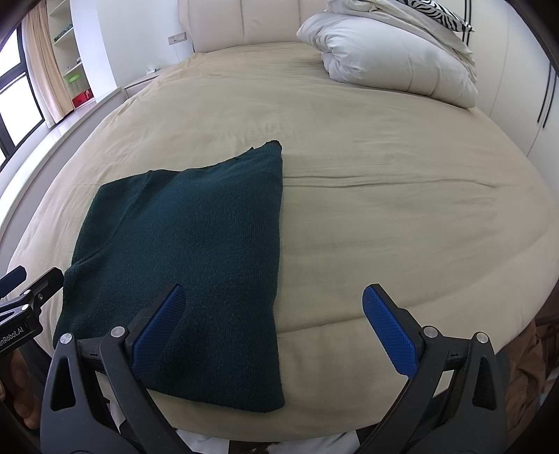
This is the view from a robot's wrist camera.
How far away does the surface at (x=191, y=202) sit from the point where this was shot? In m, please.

0.212 meters or so.

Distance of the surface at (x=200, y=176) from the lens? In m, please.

It's roughly 0.249 meters from the lens.

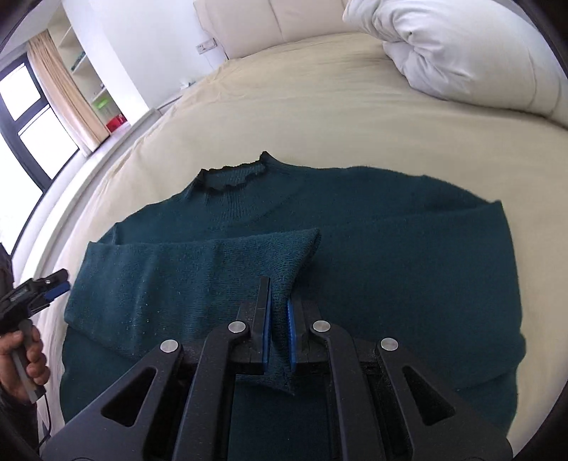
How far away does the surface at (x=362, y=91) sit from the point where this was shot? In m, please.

0.297 meters or so.

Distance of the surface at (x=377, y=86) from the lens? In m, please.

It's roughly 0.304 meters from the lens.

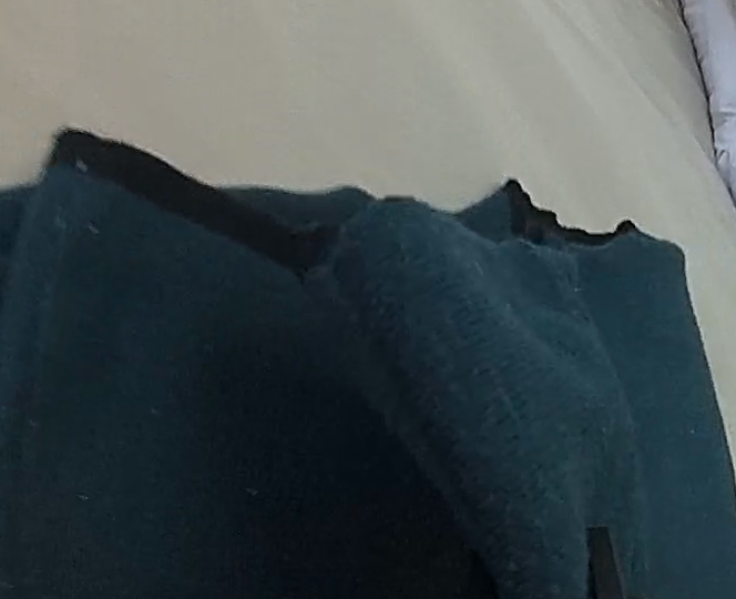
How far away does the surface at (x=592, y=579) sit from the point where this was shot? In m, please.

0.096 meters or so.

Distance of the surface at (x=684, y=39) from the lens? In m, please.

It's roughly 0.715 meters from the lens.

